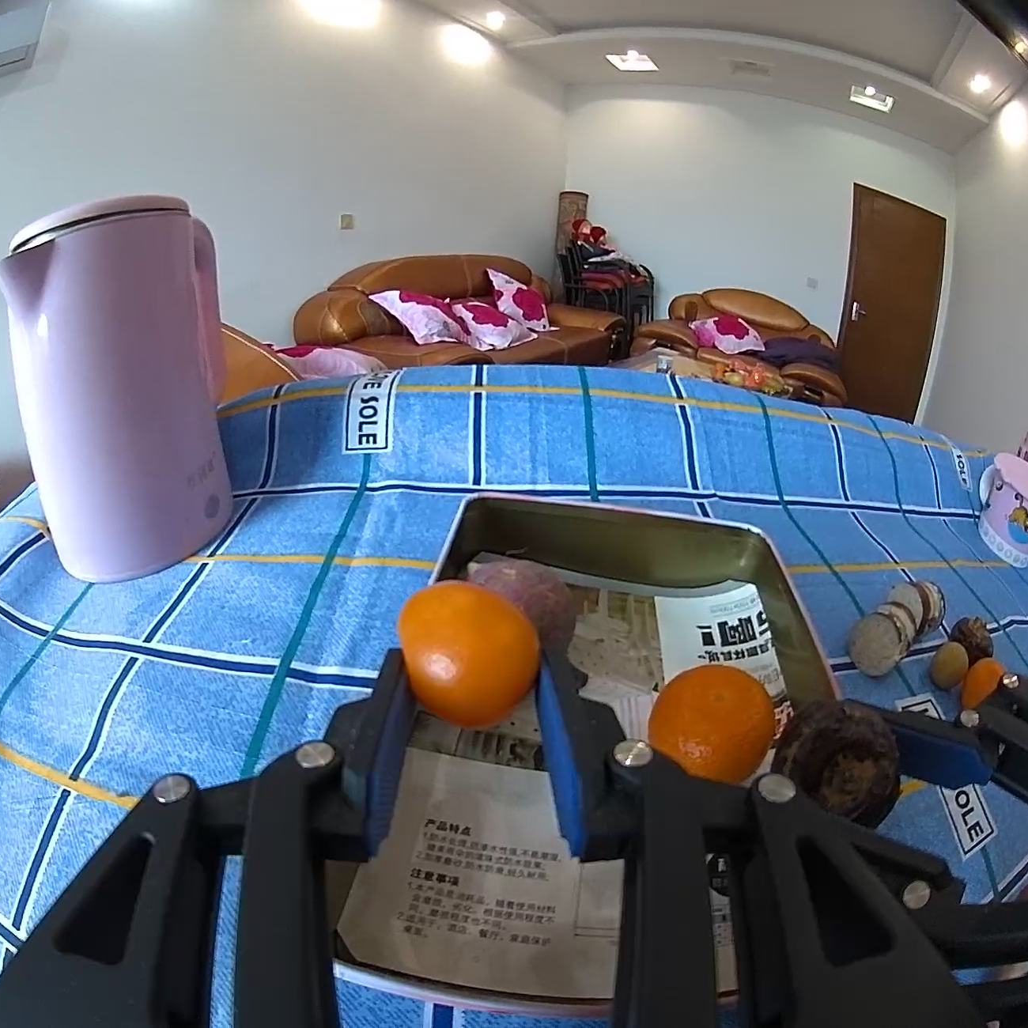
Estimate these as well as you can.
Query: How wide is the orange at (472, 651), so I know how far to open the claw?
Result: 3.2 cm
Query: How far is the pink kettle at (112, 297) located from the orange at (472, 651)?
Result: 24.3 cm
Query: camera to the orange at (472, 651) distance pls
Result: 10.5 cm
